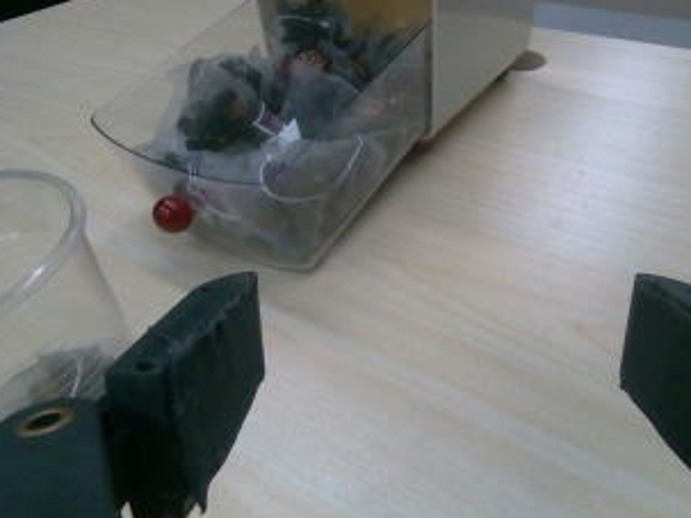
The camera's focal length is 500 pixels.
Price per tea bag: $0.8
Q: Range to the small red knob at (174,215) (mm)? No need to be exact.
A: Approximately 233 mm
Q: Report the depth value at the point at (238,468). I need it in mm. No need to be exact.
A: Approximately 177 mm
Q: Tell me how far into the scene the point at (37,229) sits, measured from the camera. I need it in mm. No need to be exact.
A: Approximately 164 mm
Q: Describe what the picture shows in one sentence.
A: A robot gripper's dark jaws reach over a light wooden table holding a clear plastic cup and an open transparent drawer filled with tea bags.
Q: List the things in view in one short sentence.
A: In view are a clear plastic cup, a transparent drawer with a red knob, tea bags, two dark gripper jaws and a light wooden table.
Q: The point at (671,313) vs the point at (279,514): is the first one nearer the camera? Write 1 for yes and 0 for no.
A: 1
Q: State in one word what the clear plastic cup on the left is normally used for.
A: Drinking
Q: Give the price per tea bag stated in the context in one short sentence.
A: The price per tea bag is $0.8.
